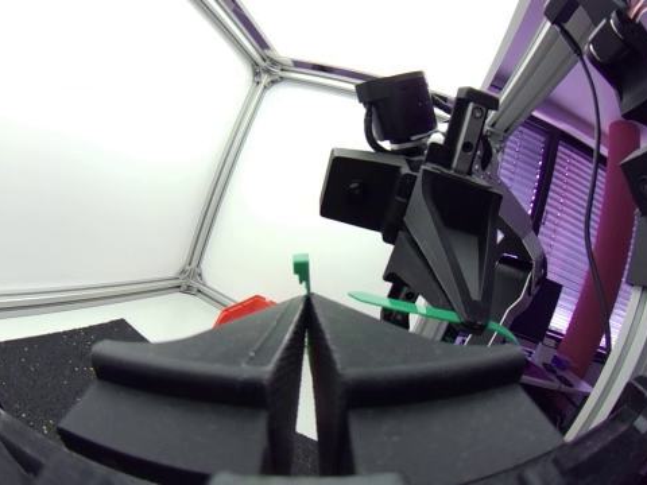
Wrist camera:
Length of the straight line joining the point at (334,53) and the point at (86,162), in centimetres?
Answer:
about 65.6 centimetres
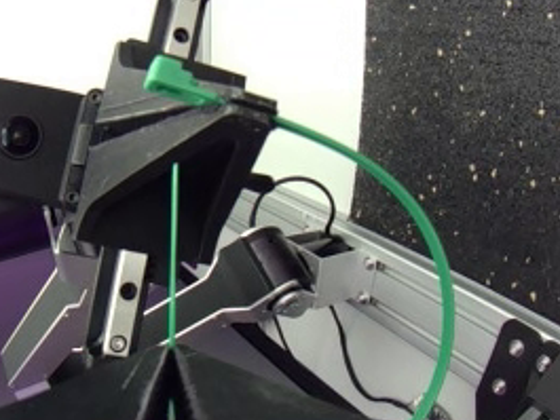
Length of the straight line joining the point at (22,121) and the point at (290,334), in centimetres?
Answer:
about 56.8 centimetres
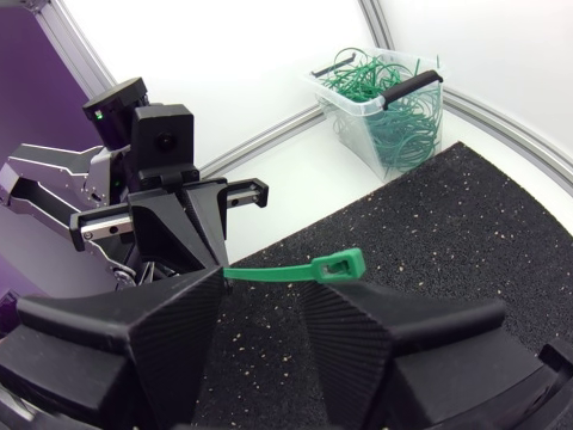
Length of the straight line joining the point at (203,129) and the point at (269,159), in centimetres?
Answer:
about 20.2 centimetres
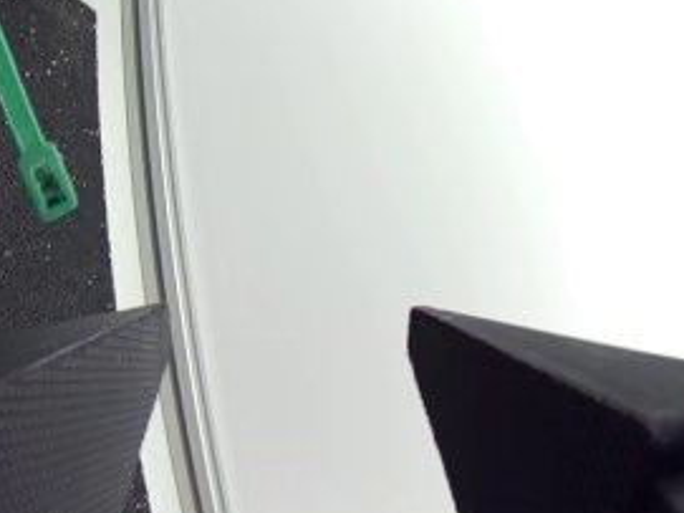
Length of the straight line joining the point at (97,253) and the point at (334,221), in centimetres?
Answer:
about 24.0 centimetres
